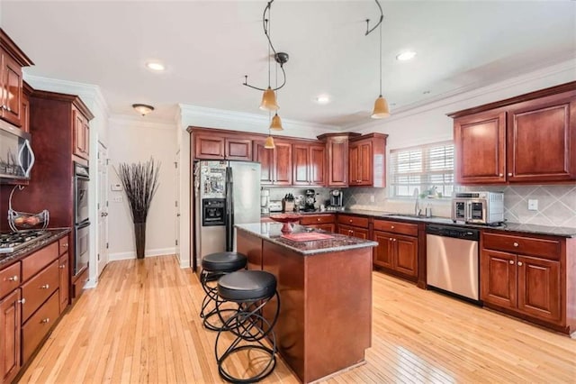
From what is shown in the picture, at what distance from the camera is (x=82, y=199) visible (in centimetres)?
339

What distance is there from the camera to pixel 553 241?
2537 millimetres

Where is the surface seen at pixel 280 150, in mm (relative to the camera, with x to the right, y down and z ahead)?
(-145, -775, 5191)

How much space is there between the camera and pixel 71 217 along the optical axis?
304 centimetres

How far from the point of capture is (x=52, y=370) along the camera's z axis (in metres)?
2.02

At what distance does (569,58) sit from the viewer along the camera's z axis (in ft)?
9.27

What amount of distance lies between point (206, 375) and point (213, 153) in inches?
127

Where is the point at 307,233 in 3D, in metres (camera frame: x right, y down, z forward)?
(0.17, 0.37, 2.46)

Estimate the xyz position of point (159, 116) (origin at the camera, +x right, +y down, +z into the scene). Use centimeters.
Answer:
(-238, -140, 510)

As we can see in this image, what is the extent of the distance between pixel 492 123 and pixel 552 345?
226cm

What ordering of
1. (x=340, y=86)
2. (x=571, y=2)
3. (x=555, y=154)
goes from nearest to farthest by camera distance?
(x=571, y=2) → (x=555, y=154) → (x=340, y=86)

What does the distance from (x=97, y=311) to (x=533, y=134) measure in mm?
5017

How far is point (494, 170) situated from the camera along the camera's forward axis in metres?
3.17

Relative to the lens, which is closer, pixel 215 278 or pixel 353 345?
pixel 353 345

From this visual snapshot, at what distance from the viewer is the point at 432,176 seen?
14.2 ft

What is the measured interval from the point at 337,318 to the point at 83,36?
3198 millimetres

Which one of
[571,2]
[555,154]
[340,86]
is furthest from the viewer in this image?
[340,86]

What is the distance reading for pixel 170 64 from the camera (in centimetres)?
298

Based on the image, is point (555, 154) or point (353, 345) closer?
point (353, 345)

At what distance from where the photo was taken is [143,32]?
2.38 m

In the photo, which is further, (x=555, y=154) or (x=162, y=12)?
(x=555, y=154)

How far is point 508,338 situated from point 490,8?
2.74 meters

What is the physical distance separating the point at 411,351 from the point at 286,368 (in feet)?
3.44
